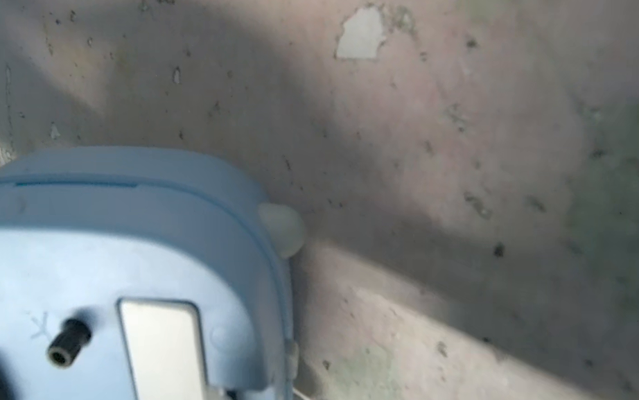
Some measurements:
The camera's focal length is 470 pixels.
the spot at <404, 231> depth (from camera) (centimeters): 10.8
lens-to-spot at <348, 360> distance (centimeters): 13.2
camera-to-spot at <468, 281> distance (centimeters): 10.5
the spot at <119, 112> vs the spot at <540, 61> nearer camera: spot at <540, 61>
